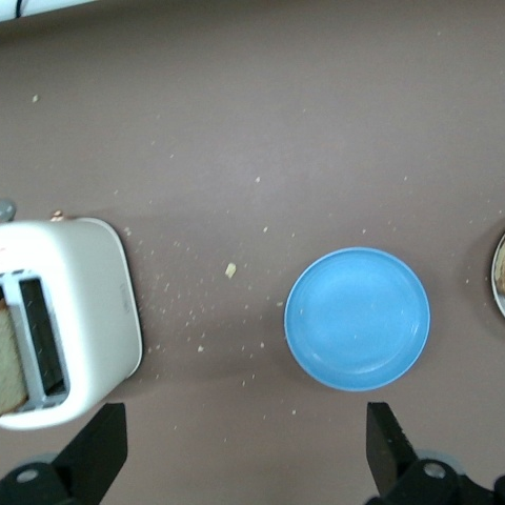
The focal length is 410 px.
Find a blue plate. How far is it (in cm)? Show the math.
Position in the image: (358, 305)
Opposite edges: (285, 319), (429, 319)
Apparent size = 429 - 285 = 144 px
True size: about 19.7 cm
Distance = focal length * true size / apparent size = 410 * 19.7 / 144 = 56.1 cm
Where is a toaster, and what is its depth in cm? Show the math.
Position in the image: (61, 274)
Opposite edges: (27, 221), (69, 419)
Apparent size = sqrt((69 - 27)^2 + (419 - 221)^2) = 202 px
True size: about 21.3 cm
Distance = focal length * true size / apparent size = 410 * 21.3 / 202 = 43.2 cm
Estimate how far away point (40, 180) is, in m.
0.571
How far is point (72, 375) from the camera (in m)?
0.426
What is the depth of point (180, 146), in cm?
56.4
